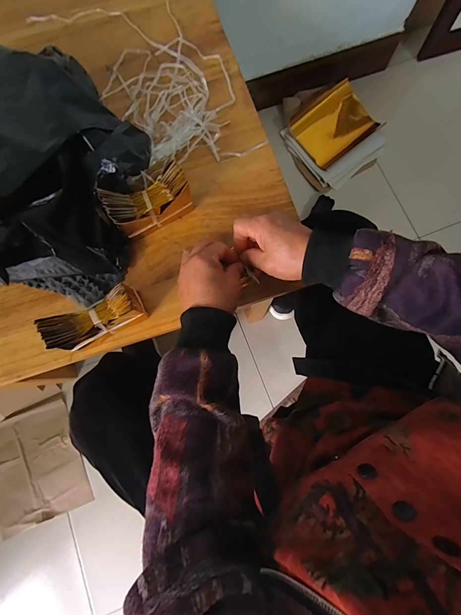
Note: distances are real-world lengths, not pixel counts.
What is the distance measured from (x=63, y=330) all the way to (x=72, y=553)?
0.71 m

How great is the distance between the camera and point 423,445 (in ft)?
0.69

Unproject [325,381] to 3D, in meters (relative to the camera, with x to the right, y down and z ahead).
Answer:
(0.132, 0.102, 0.417)

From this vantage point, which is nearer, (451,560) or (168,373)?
(451,560)

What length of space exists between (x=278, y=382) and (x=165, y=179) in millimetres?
612

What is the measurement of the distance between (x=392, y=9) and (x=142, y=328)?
108.5 centimetres

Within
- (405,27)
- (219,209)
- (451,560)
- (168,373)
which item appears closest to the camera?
(451,560)

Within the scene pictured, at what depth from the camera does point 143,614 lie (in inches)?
7.50

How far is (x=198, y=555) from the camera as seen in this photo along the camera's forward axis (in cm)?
20.1

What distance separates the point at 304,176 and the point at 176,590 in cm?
99.2

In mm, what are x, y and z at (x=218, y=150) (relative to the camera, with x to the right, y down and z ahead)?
(-17, -231, 443)

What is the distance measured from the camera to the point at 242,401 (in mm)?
814

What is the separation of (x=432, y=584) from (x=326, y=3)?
44.00 inches

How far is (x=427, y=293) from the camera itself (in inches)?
11.00

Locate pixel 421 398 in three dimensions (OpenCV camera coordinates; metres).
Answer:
(0.221, 0.106, 0.350)

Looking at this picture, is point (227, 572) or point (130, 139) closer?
point (227, 572)

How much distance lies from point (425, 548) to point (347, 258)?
0.736 feet

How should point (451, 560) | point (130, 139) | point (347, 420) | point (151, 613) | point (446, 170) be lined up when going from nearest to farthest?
point (451, 560) < point (151, 613) < point (347, 420) < point (130, 139) < point (446, 170)

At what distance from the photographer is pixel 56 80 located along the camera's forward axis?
36.1cm

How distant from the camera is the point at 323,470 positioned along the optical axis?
0.24 meters

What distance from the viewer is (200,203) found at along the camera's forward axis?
0.43 metres

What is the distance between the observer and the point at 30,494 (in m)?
0.76

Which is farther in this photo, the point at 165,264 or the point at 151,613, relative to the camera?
the point at 165,264
